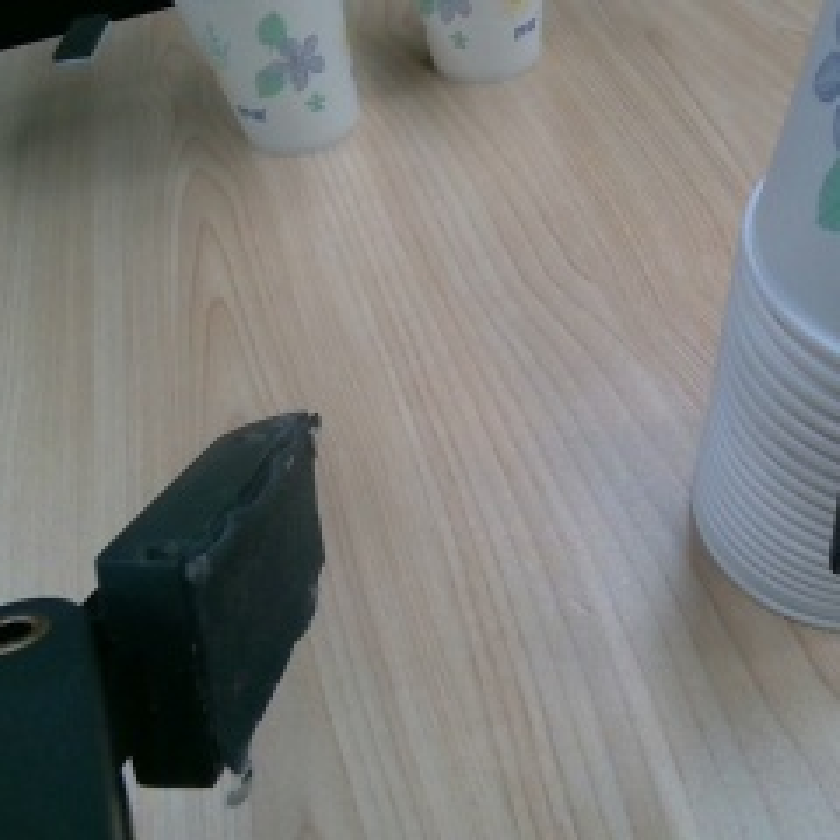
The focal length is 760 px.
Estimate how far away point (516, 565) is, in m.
0.21
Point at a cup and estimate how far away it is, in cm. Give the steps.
Location: (505, 36)
Opposite edges: (428, 40), (540, 40)
Span in pixels = 540 - 428 = 112 px
Actual span ≈ 5.1 cm
Distance from the camera = focal length × actual span / span in pixels = 760 × 5.1 / 112 = 34.6 cm
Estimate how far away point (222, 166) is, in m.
0.34
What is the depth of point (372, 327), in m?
0.27
